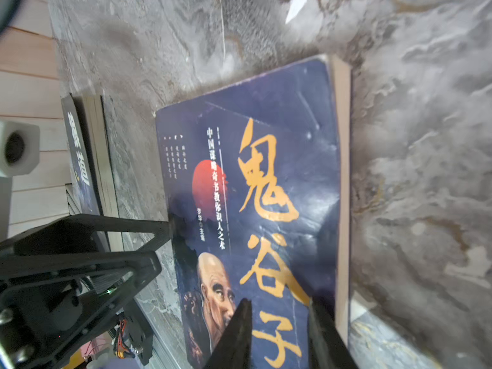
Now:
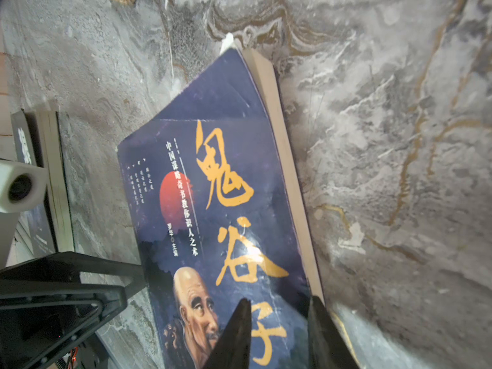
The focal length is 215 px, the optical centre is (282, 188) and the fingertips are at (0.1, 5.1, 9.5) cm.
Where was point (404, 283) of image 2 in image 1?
out of view
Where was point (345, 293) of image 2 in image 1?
[449, 331]
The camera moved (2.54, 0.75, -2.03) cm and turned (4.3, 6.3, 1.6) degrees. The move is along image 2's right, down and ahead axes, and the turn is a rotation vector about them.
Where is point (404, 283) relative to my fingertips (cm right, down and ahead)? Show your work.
Same point in image 1: out of view, so can't triangulate
Depth ≈ 9.1 cm
Right of the camera ≈ 5.2 cm
Down from the camera ≈ 3.8 cm
Offset = (right, down, depth) − fingertips = (5.2, 3.8, 9.1) − (0.1, 5.1, 9.5) = (5.1, -1.3, -0.4) cm
Would the fingertips close on that exact spot? no
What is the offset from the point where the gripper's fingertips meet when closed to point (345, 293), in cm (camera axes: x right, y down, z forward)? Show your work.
Same point in image 1: (449, 331)
Lens distortion: small
Without the rotation = (449, 331) rotated by (-4.3, -6.3, -1.6) degrees = (425, 339)
Disparity in x = 425 − 345 = 80 px
Pixels from centre = 425 − 282 = 143 px
Depth = (focal length × move right − pixels from centre × move ahead) / disparity = (215 × 2.54 − 143 × (-2.03)) / 80 = (546.1 − (-290.29)) / 80 = 836.39 / 80 = 10.5 cm
Right of the camera ≈ 3.0 cm
Down from the camera ≈ 4.8 cm
Offset = (right, down, depth) − fingertips = (3.0, 4.8, 10.5) − (0.1, 5.1, 9.5) = (2.9, -0.3, 1.0) cm
Would the fingertips close on that exact spot? maybe
